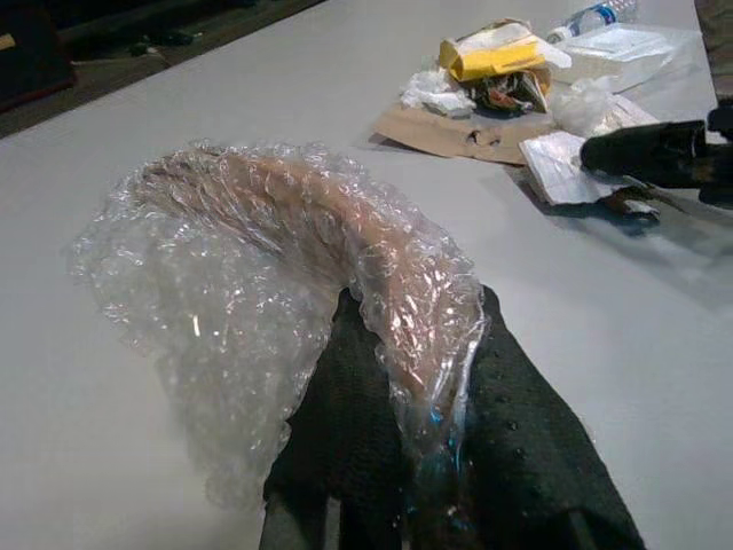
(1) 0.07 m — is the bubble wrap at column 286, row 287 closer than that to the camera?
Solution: no
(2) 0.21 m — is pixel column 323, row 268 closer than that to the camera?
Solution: yes
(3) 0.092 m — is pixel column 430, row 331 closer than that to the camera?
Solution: yes
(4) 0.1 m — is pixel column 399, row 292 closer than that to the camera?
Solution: yes
